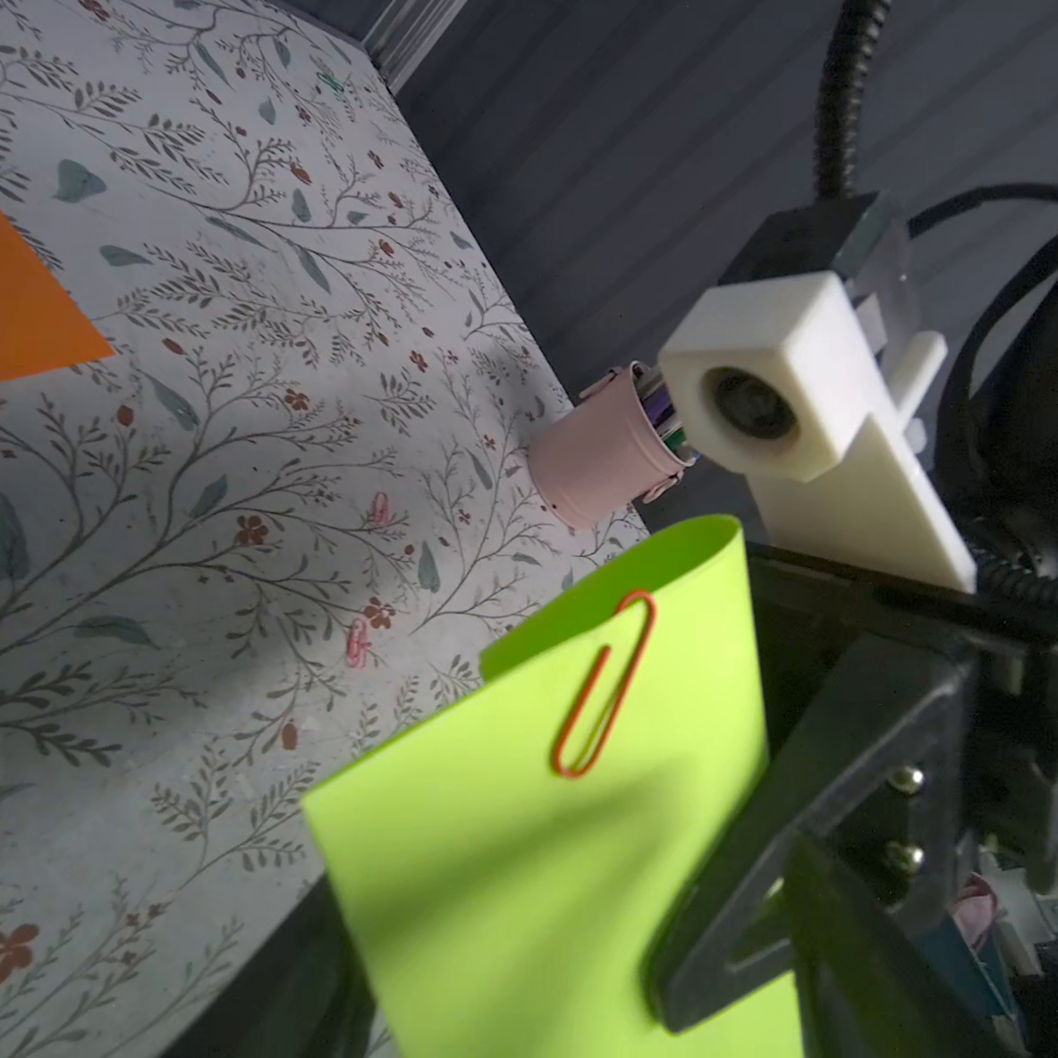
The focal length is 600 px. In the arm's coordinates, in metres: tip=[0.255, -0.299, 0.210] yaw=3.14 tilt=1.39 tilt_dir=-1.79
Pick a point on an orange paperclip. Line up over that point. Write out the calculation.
Orange paperclip: at (602, 685)
Going straight down, the gripper lands at: (89, 1029)
Error right in the image ≈ -0.020 m (as if seen from straight overhead; perspective puts the point's pixel right of the landing spot)
Error up in the image ≈ 0.012 m
Image right, in the arm's axes = (cos(yaw), sin(yaw)) = (cos(3.14), sin(3.14)) = (-1.000, 0.002)
Image up, in the arm's axes = (-sin(yaw), cos(yaw)) = (-0.002, -1.000)
Move = error right * image right + error up * image up = -0.020 * (-1.000, 0.002) + 0.012 * (-0.002, -1.000) = (0.020, -0.012) m
Target = tip + move = (0.255, -0.299) + (0.020, -0.012) = (0.275, -0.311) m
Length of the move = sqrt(0.020^2 + (-0.012)^2) = 0.023 m
Lined up to begin with (within 0.02 m)? 0.023 >= 0.02, so no
